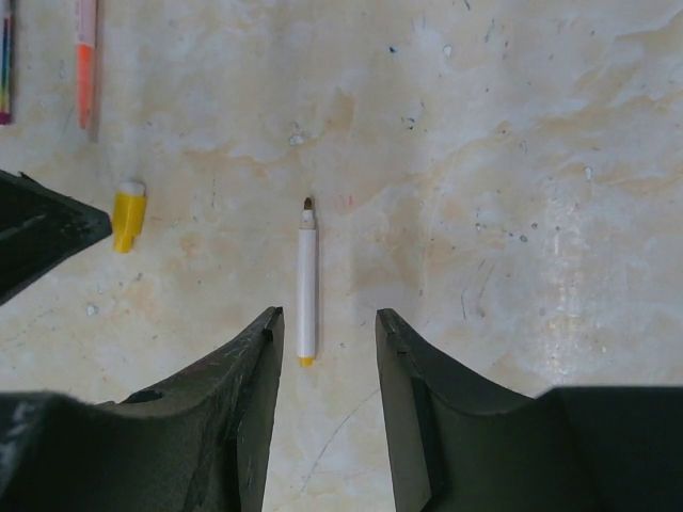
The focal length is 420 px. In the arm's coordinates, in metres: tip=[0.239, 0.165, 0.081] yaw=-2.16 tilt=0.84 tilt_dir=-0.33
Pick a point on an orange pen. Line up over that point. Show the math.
Orange pen: at (83, 93)
Going straight down, the gripper lands at: (369, 289)
Error right in the image ≈ -0.167 m
Error up in the image ≈ 0.109 m
Image right, in the arm's axes = (cos(yaw), sin(yaw)) = (cos(-2.16), sin(-2.16)) = (-0.556, -0.831)
Image up, in the arm's axes = (-sin(yaw), cos(yaw)) = (0.831, -0.556)
Move = error right × image right + error up × image up = -0.167 × (-0.556, -0.831) + 0.109 × (0.831, -0.556) = (0.183, 0.078) m
Target = tip + move = (0.239, 0.165) + (0.183, 0.078) = (0.422, 0.243) m
Length of the move = √(0.183² + 0.078²) = 0.199 m
Lined up before the move (within 0.02 m)? 0.199 ≥ 0.02, so no
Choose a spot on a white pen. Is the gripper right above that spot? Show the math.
White pen: at (306, 229)
Going straight down, the gripper lands at: (369, 289)
Error right in the image ≈ -0.033 m
Error up in the image ≈ 0.031 m
Image right, in the arm's axes = (cos(yaw), sin(yaw)) = (cos(-2.16), sin(-2.16)) = (-0.556, -0.831)
Image up, in the arm's axes = (-sin(yaw), cos(yaw)) = (0.831, -0.556)
Move = error right × image right + error up × image up = -0.033 × (-0.556, -0.831) + 0.031 × (0.831, -0.556) = (0.044, 0.010) m
Target = tip + move = (0.239, 0.165) + (0.044, 0.010) = (0.283, 0.175) m
Length of the move = √(0.044² + 0.010²) = 0.045 m
Lined up (within 0.02 m)? 0.045 ≥ 0.02, so no
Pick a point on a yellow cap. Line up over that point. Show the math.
Yellow cap: at (129, 207)
Going straight down, the gripper lands at: (369, 289)
Error right in the image ≈ -0.135 m
Error up in the image ≈ 0.043 m
Image right, in the arm's axes = (cos(yaw), sin(yaw)) = (cos(-2.16), sin(-2.16)) = (-0.556, -0.831)
Image up, in the arm's axes = (-sin(yaw), cos(yaw)) = (0.831, -0.556)
Move = error right × image right + error up × image up = -0.135 × (-0.556, -0.831) + 0.043 × (0.831, -0.556) = (0.111, 0.088) m
Target = tip + move = (0.239, 0.165) + (0.111, 0.088) = (0.350, 0.253) m
Length of the move = √(0.111² + 0.088²) = 0.142 m
Lined up before the move (within 0.02 m)? 0.142 ≥ 0.02, so no
